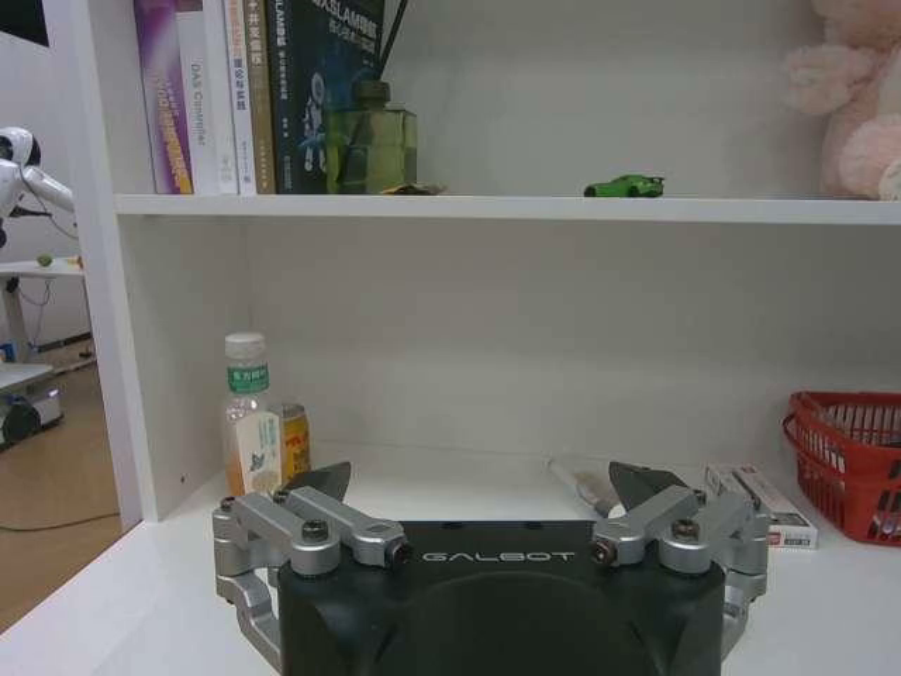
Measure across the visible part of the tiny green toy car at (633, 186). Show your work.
True size: about 7.2 cm
Opposite edges: (590, 185), (662, 187)
Apparent size = sqrt((662 - 590)^2 + (187 - 185)^2) = 72 px
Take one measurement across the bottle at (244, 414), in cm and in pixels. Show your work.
True size: about 5.3 cm
Opposite edges: (224, 414), (276, 414)
Apparent size = 276 - 224 = 52 px
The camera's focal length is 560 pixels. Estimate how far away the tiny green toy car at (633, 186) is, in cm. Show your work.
Distance = focal length * true size / apparent size = 560 * 7.2 / 72 = 56.0 cm
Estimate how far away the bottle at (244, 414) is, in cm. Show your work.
Distance = focal length * true size / apparent size = 560 * 5.3 / 52 = 57.1 cm
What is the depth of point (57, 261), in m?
3.195
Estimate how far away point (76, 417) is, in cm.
287.6
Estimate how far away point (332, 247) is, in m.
0.742
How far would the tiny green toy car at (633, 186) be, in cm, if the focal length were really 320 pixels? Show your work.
Distance = focal length * true size / apparent size = 320 * 7.2 / 72 = 32.0 cm
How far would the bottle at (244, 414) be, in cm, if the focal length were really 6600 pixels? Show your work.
Distance = focal length * true size / apparent size = 6600 * 5.3 / 52 = 672.7 cm
